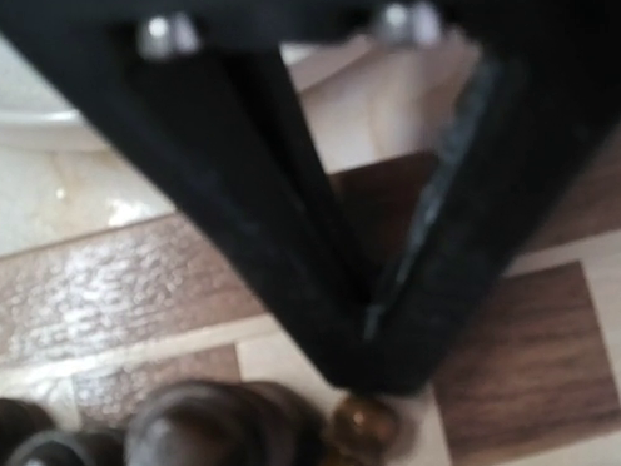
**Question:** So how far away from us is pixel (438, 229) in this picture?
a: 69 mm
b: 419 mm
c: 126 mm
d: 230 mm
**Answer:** a

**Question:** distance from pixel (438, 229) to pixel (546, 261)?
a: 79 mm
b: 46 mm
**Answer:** b

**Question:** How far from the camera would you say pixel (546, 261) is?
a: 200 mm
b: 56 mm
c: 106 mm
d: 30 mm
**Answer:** c

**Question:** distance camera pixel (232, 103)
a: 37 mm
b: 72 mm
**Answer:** b

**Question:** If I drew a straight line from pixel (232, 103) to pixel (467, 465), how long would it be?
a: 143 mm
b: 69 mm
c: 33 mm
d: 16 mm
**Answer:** b

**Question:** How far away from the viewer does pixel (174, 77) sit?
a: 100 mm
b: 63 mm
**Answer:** b

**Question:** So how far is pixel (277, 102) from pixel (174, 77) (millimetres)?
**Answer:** 23 mm.

